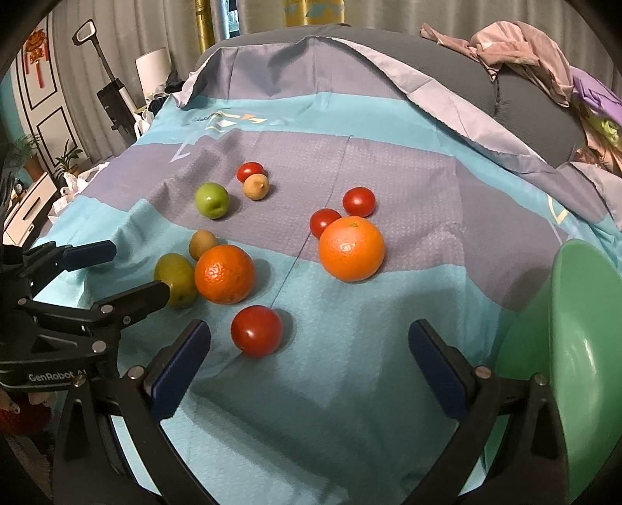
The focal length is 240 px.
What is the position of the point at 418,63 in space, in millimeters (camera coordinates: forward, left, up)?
(323, -210, 378)

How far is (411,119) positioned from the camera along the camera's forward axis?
0.362 meters

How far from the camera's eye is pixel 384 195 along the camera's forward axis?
0.727 feet

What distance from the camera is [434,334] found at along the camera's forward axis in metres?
0.089

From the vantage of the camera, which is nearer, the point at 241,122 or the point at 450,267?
the point at 450,267

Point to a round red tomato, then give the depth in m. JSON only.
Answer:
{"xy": [256, 330], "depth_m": 0.124}

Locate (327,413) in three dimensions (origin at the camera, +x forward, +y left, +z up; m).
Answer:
(0.098, -0.008, -0.078)

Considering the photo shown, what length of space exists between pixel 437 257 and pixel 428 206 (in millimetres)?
62

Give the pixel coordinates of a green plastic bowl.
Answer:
(583, 349)

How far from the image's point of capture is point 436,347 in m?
0.081

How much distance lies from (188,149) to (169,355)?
357 mm

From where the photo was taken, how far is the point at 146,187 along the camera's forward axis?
26.7cm

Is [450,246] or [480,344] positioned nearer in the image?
[480,344]

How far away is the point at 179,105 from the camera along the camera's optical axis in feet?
1.439

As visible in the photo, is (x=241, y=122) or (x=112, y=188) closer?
(x=112, y=188)

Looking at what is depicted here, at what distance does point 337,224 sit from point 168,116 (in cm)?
57.0

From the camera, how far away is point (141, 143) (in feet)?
1.243

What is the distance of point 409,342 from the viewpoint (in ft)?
0.339

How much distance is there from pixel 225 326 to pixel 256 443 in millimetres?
84
